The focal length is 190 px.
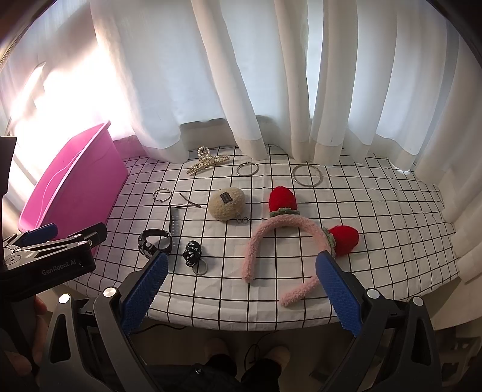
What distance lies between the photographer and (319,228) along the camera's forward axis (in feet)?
0.995

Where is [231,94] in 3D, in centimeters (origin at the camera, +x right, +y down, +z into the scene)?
(-1.9, -21.5, 31.6)

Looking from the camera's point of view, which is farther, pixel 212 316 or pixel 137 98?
pixel 137 98

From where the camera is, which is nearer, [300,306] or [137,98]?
[300,306]

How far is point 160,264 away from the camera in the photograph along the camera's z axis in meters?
0.100

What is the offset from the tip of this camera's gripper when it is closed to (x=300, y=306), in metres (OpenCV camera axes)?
(0.095, 0.129, 0.132)

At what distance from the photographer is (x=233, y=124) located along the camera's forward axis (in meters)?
0.395

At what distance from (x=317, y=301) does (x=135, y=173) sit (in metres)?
0.572

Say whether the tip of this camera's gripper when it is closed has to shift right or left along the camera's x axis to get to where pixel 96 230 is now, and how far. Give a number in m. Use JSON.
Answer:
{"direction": "left", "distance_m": 0.133}

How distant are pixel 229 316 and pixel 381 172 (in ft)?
1.684

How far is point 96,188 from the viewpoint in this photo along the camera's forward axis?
0.353 meters

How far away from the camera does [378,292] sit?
0.204 feet

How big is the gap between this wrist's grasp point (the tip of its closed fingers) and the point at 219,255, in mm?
214

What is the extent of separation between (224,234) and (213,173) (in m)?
0.169

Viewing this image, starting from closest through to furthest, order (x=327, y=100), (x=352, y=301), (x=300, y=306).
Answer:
1. (x=352, y=301)
2. (x=300, y=306)
3. (x=327, y=100)

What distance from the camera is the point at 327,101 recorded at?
0.955 ft

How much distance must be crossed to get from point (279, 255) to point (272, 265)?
0.069ft

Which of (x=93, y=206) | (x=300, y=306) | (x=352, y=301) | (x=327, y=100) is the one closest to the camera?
(x=352, y=301)

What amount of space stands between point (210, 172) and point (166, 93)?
0.231 m

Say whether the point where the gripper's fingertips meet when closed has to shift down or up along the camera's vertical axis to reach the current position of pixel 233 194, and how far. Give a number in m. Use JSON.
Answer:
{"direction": "up", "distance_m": 0.057}

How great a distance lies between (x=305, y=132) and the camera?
14.43 inches

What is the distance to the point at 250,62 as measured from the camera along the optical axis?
0.319 meters

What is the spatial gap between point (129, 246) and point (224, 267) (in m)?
0.230

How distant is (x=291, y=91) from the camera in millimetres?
291

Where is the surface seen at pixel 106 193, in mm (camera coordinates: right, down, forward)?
(-358, -32, 397)

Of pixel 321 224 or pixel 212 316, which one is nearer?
pixel 212 316

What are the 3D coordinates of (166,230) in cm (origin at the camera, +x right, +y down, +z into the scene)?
(-16.0, 5.3, 37.3)
